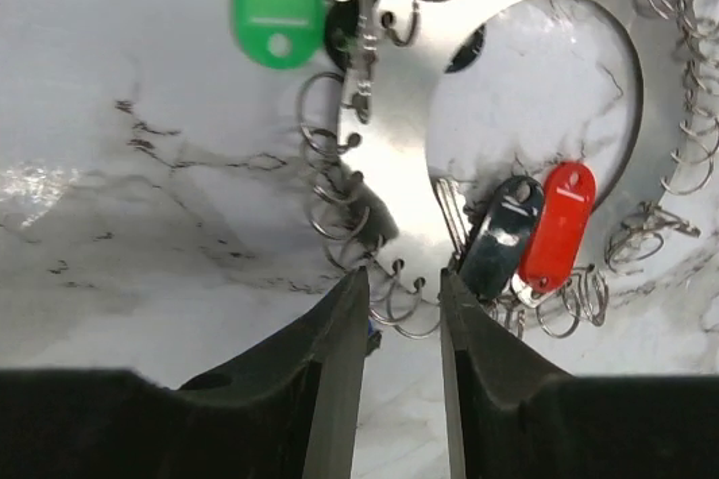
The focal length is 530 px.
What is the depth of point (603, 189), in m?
0.203
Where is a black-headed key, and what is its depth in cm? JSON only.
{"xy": [501, 242], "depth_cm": 18.1}
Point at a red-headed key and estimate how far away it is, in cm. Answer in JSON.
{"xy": [557, 226], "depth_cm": 19.1}
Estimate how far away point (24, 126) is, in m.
0.122
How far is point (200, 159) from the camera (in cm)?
14.0
